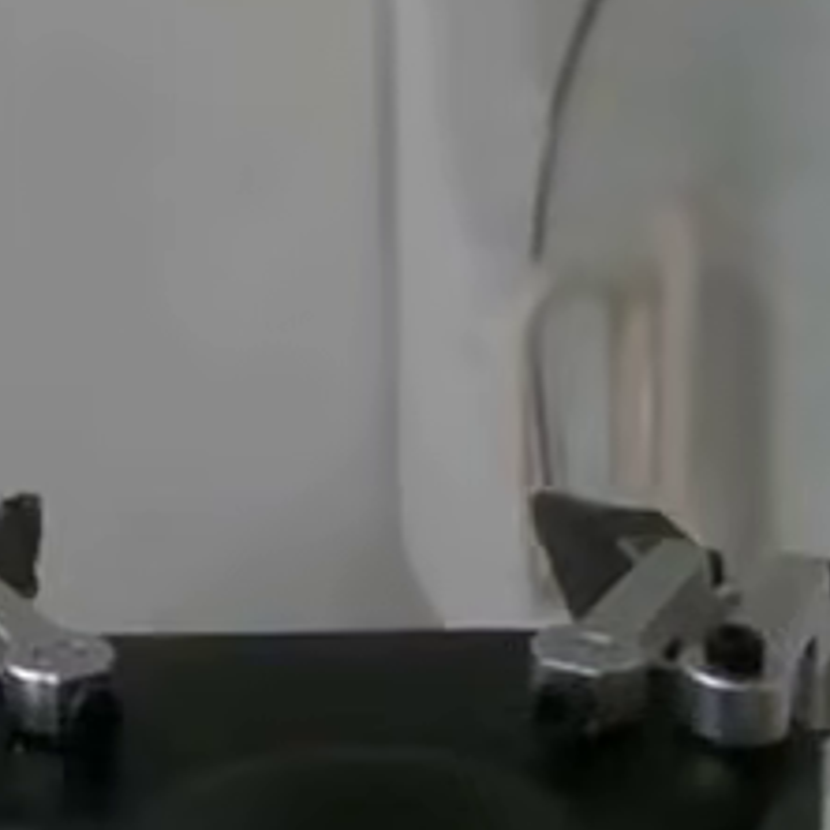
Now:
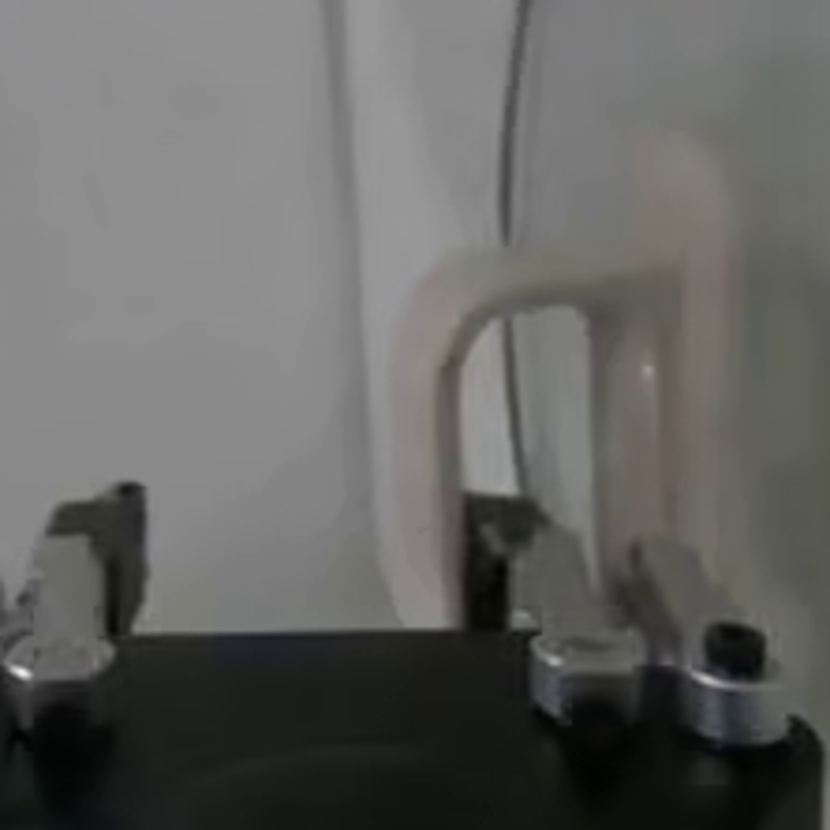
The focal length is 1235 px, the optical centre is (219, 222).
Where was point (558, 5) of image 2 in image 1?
[583, 110]
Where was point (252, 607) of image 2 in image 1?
[290, 589]
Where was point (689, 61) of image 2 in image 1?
[671, 151]
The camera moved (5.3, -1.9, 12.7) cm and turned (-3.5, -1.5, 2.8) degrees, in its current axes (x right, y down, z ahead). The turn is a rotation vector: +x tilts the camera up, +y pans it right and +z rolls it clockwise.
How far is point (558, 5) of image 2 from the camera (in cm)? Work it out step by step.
Match in image 1: (583, 110)
Lens distortion: small
Without the rotation = (583, 110) rotated by (3.5, 1.5, -2.8) degrees = (614, 13)
Shift in x = 614 - 558 = 56 px
Pixels from centre = 614 - 219 = 395 px
Depth = (focal length · move right - pixels from centre · move ahead) / shift = (1235 · 5.3 - 395 · 12.7) / 56 = (6545.5 - 5016.5) / 56 = 1529 / 56 = 27.3 cm
